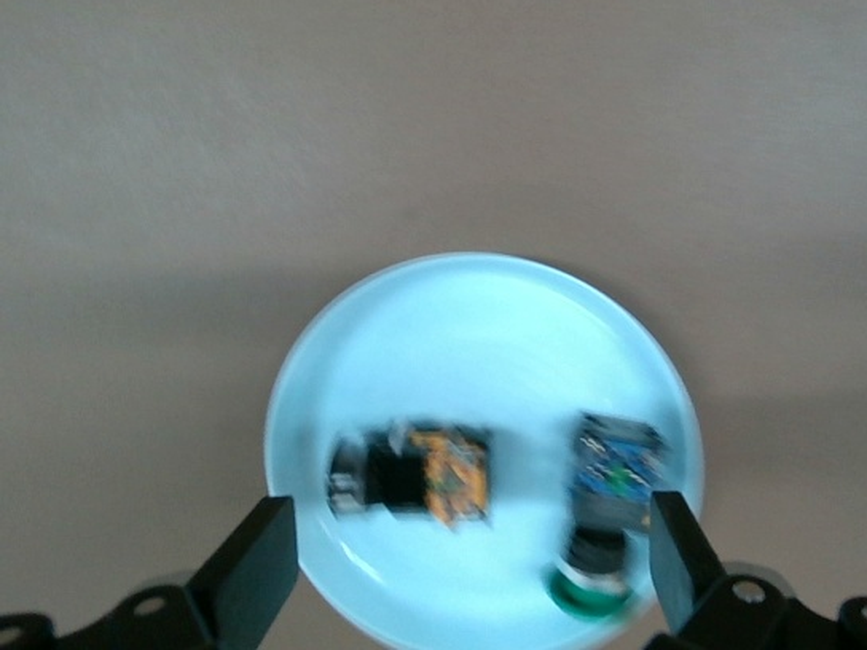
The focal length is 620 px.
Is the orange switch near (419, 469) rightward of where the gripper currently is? No
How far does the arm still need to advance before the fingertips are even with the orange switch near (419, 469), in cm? About 8.2 centimeters.
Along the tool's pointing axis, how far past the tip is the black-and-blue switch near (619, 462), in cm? It's 8.4 centimeters.
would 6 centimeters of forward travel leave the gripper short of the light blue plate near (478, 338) Yes
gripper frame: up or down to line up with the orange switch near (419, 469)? In the gripper's frame, pointing straight at the orange switch near (419, 469) requires the gripper to move down.
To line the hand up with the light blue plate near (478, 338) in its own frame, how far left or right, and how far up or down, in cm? The alignment correction needed for the light blue plate near (478, 338) in the gripper's own frame is 0.6 centimeters to the left and 2.5 centimeters up.
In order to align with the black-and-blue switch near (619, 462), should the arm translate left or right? Hmm, right.
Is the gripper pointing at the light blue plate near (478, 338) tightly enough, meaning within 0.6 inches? No
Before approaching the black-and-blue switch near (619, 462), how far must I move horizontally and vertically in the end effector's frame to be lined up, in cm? Shift 5.2 centimeters to the right and 2.1 centimeters down.
